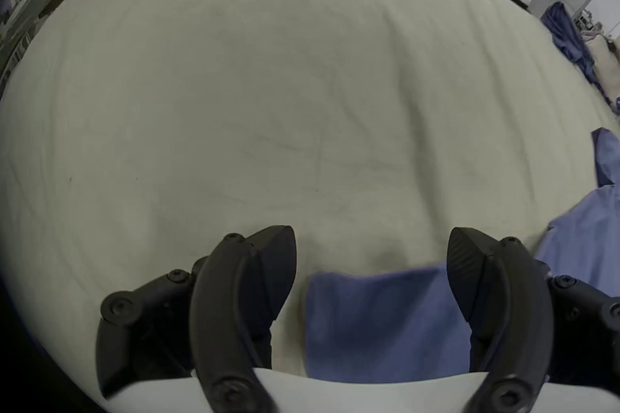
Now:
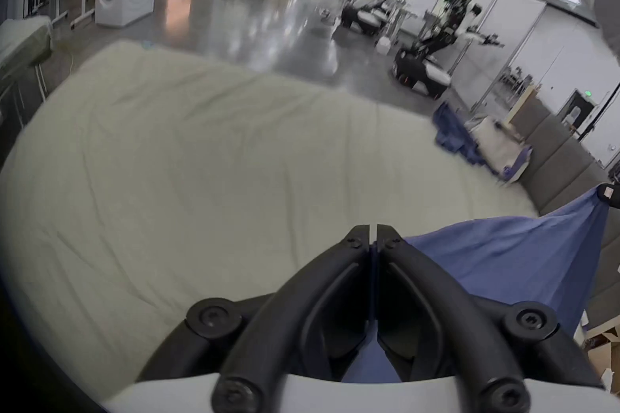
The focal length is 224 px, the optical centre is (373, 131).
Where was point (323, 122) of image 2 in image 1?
out of view
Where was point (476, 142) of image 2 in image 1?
[592, 59]
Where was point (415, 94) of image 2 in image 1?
hidden
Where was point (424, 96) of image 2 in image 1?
hidden
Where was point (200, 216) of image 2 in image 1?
[192, 83]
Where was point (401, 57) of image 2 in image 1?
out of view
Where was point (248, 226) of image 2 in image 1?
[308, 103]
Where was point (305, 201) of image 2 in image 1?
[430, 66]
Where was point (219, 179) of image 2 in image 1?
[252, 17]
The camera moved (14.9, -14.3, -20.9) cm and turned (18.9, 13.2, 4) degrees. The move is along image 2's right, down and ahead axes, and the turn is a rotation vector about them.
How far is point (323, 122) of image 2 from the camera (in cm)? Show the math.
Same point in image 1: out of view, so can't triangulate
Depth by eye ~ 67.8 cm
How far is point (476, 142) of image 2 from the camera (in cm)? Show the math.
Same point in image 1: (592, 59)
Lens distortion: too large to triangulate
Depth by eye ~ 92.8 cm
